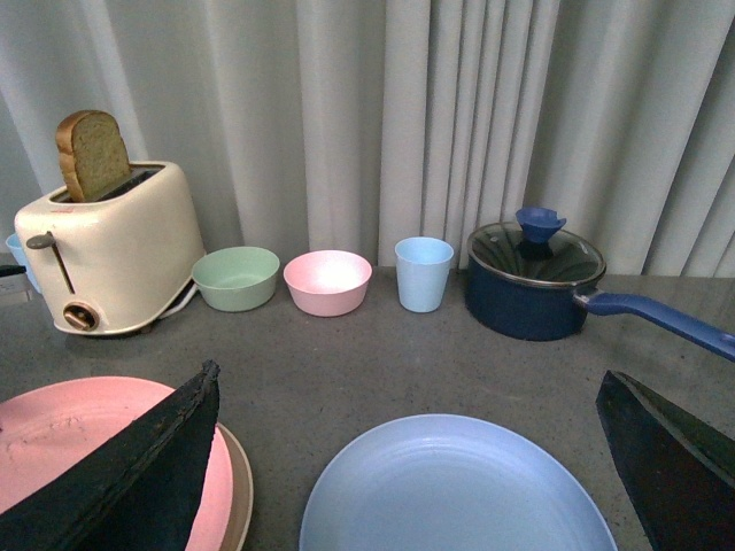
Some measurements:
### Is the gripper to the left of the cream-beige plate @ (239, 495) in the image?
No.

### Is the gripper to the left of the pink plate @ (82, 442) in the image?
No.

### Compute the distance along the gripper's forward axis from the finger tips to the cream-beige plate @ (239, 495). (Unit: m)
Approximately 0.142 m.

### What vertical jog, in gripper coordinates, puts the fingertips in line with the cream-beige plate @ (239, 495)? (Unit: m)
Down by 0.245 m.

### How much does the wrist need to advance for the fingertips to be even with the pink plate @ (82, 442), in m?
Approximately 0.197 m.

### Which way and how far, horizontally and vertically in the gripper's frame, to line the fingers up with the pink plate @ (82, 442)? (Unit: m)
Left by 0.260 m, down by 0.253 m.

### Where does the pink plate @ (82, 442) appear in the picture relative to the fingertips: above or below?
Below.

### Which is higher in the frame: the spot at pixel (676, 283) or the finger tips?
The spot at pixel (676, 283).

